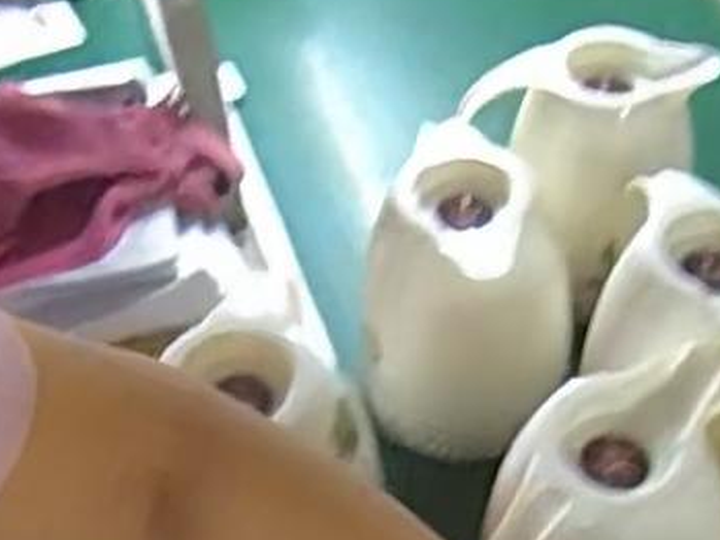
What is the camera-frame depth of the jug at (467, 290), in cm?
82.2
